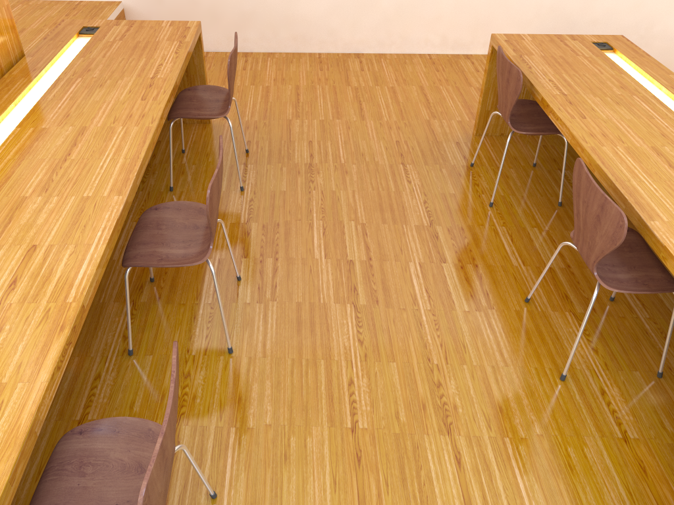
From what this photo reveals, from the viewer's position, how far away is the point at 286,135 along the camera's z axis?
3.53 metres

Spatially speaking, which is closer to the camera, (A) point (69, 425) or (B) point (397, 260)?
(A) point (69, 425)

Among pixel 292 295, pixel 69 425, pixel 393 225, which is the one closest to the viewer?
pixel 69 425

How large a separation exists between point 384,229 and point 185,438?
136cm

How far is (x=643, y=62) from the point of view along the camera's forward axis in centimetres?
296

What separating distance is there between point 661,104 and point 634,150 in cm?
54

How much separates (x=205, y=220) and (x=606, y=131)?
5.28 ft

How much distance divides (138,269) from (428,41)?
10.6 feet

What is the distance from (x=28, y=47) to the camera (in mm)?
3538

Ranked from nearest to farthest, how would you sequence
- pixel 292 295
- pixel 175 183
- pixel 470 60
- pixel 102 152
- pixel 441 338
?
pixel 102 152 < pixel 441 338 < pixel 292 295 < pixel 175 183 < pixel 470 60

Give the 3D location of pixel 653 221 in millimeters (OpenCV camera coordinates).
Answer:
(988, -96, 1823)

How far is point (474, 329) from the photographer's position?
2279 mm

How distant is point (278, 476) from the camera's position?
1762mm

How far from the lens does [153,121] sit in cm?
227

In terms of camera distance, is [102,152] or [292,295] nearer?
[102,152]

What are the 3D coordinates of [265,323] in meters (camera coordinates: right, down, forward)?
(-0.28, 0.28, 2.27)

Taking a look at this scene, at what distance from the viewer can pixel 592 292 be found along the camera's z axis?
97.1 inches

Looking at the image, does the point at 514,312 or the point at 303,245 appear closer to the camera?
the point at 514,312

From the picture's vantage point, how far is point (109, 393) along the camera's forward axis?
1987 millimetres

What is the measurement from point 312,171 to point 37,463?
1956 mm

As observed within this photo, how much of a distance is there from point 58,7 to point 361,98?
2.28m

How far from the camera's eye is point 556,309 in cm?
238

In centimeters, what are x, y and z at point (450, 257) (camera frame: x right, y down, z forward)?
(51, 2, 263)
